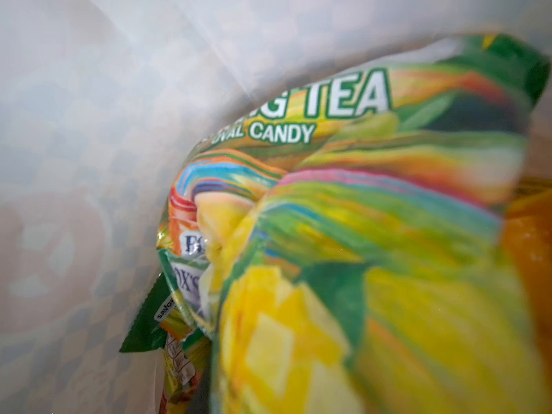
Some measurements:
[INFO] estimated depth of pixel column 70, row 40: 5.7 centimeters
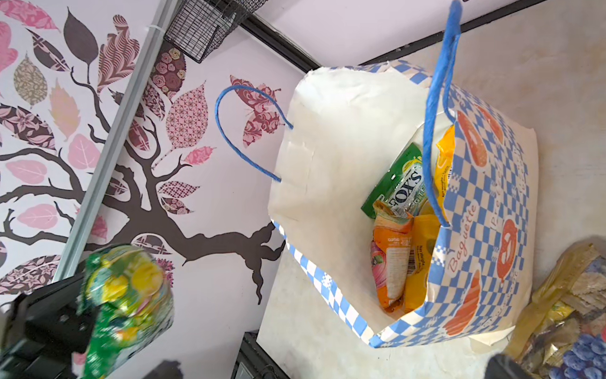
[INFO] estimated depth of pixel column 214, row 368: 83.0 centimeters
